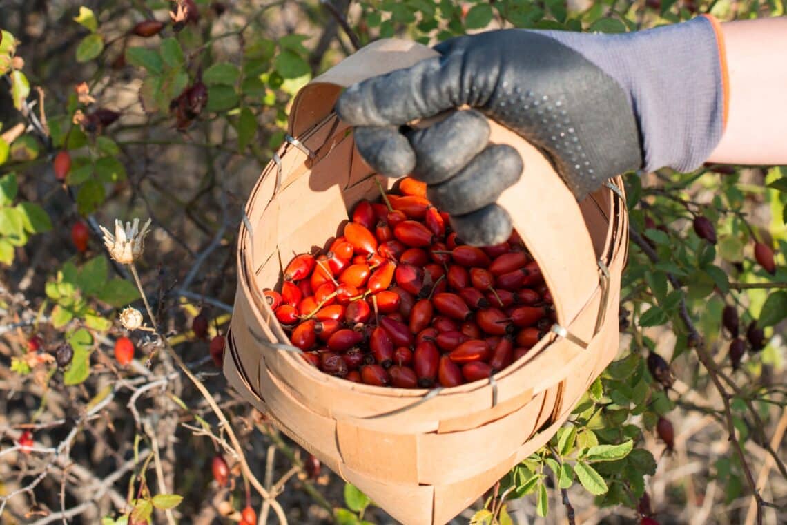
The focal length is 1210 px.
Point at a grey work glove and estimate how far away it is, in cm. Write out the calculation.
Location: (544, 108)
Opposite edges: (355, 140), (720, 86)
Size in the image = √((720 - 355)² + (140 - 86)²) = 369 px
Actual size ≈ 17.4 cm
Depth = focal length · actual size / size in the image = 1210 · 17.4 / 369 = 57.1 cm
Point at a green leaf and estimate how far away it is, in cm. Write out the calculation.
Location: (79, 357)
Opposite edges: (74, 384), (83, 328)
Size in the image = √((83 - 74)² + (384 - 328)²) = 57 px
Actual size ≈ 3.4 cm
Depth = focal length · actual size / size in the image = 1210 · 3.4 / 57 = 72.2 cm
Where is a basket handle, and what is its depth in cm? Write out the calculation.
Location: (522, 199)
Opposite edges: (338, 65), (598, 272)
Size in the image = √((598 - 338)² + (272 - 65)²) = 332 px
Actual size ≈ 15.7 cm
Depth = focal length · actual size / size in the image = 1210 · 15.7 / 332 = 57.2 cm
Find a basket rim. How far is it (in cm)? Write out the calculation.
Location: (420, 391)
Opposite edges: (243, 372), (592, 300)
Size in the image = √((592 - 243)² + (372 - 300)²) = 356 px
Actual size ≈ 16.3 cm
Depth = focal length · actual size / size in the image = 1210 · 16.3 / 356 = 55.4 cm
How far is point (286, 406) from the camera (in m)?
0.58
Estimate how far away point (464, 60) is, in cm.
56.5
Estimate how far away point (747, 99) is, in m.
0.60
